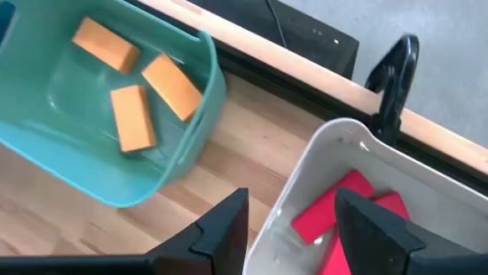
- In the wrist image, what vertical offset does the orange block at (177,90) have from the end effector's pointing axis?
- Up 2.2 cm
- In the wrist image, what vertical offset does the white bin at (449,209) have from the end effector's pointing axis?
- Down 7.7 cm
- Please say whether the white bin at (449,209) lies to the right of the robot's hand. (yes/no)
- Yes
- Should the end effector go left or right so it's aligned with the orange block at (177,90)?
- Left
